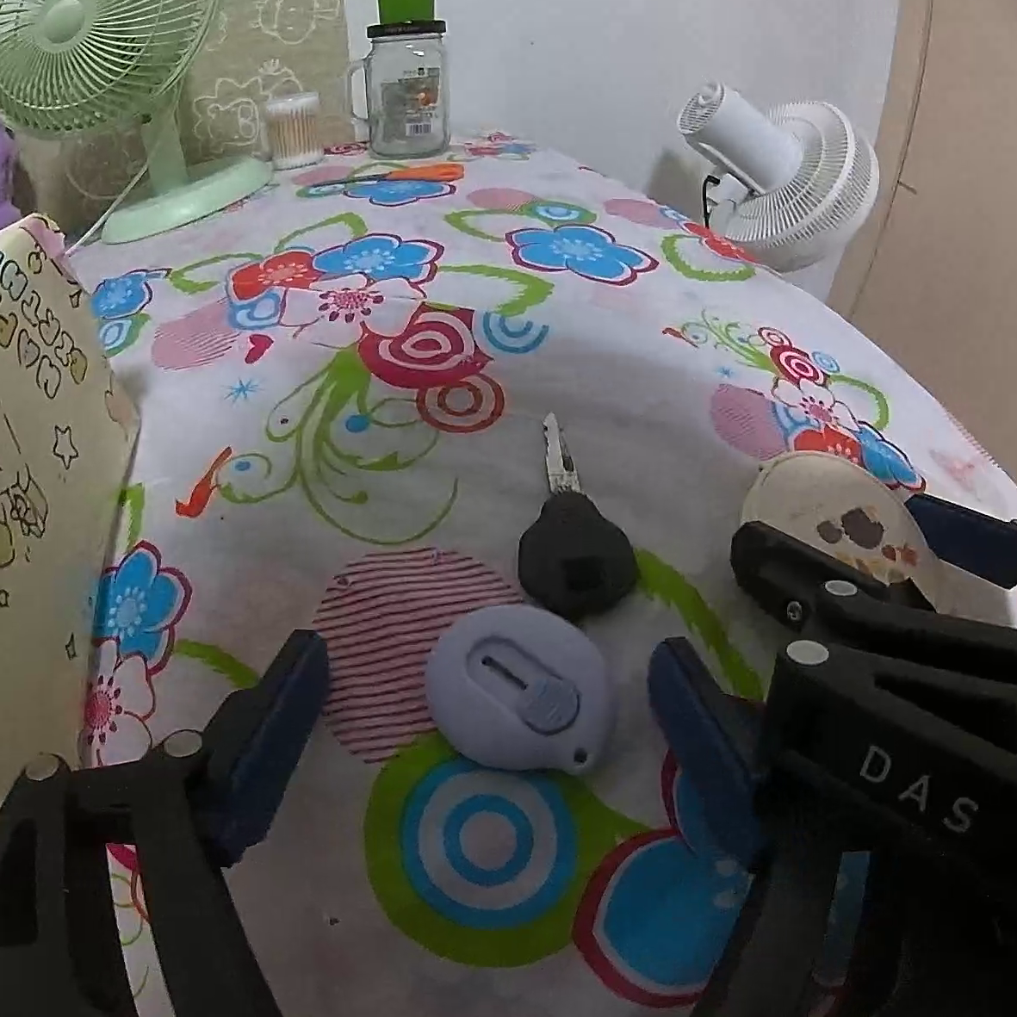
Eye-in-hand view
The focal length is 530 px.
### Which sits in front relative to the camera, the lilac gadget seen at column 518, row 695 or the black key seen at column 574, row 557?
the lilac gadget

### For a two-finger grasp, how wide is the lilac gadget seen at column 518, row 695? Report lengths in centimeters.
about 4.1 cm

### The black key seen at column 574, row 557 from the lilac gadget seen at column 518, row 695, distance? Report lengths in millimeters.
about 42 mm

